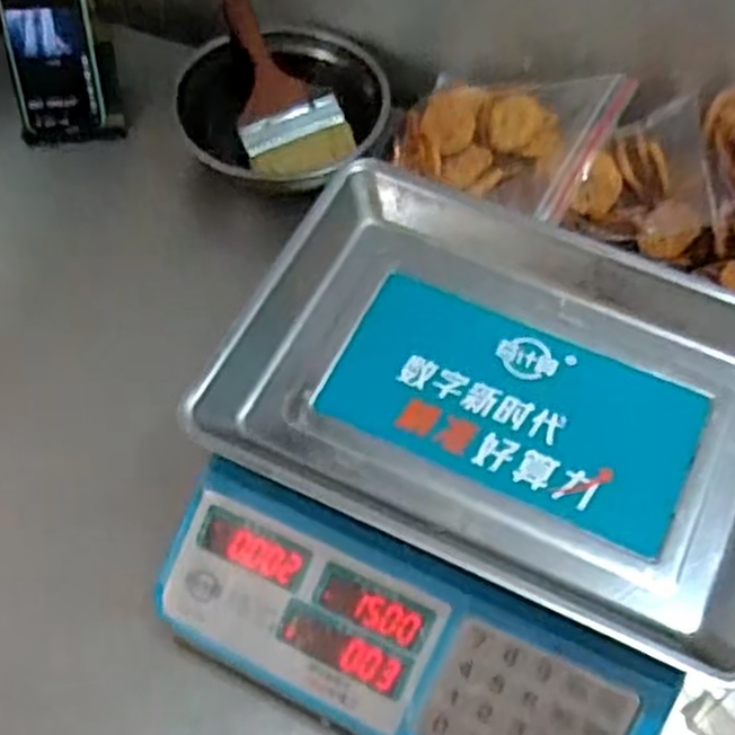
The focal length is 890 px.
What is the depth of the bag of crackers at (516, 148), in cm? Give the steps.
Opposite edges: (393, 146), (604, 145)
Actual size ≈ 18.4 cm
Size in the image = sqrt((604 - 393)^2 + (146 - 145)^2) = 211 px
Distance = focal length * actual size / size in the image = 890 * 18.4 / 211 = 77.6 cm
